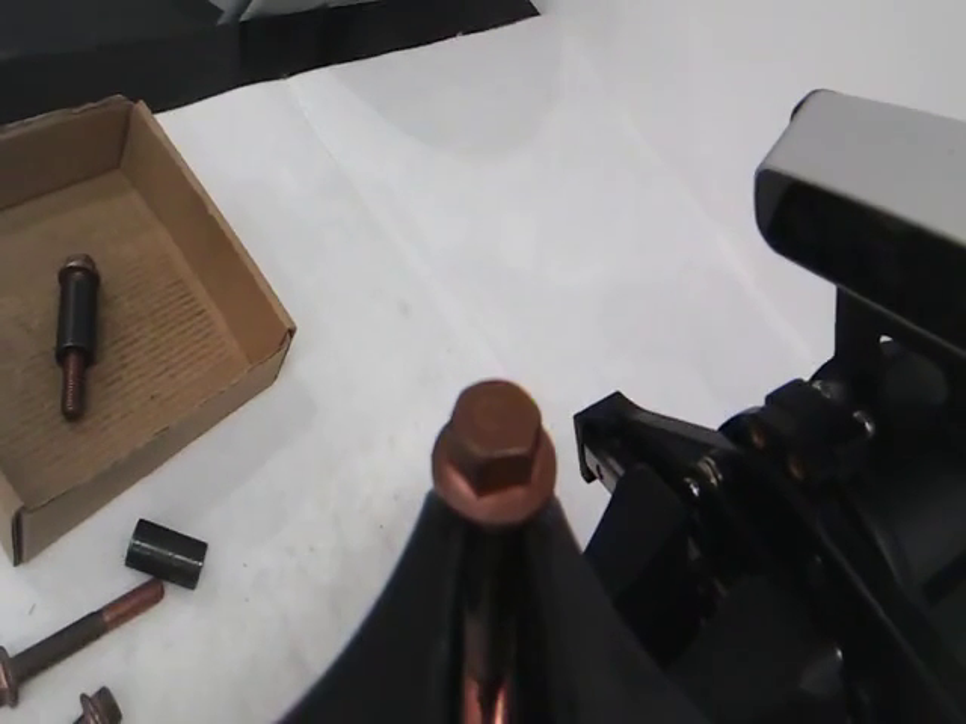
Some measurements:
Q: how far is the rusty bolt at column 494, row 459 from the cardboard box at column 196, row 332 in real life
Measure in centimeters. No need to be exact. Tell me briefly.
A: Close to 32cm.
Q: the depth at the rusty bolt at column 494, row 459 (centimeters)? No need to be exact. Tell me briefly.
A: I'd estimate 10cm.
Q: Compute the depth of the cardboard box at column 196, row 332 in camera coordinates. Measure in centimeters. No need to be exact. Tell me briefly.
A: 38cm or so.
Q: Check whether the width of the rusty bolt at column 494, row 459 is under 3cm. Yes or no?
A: yes
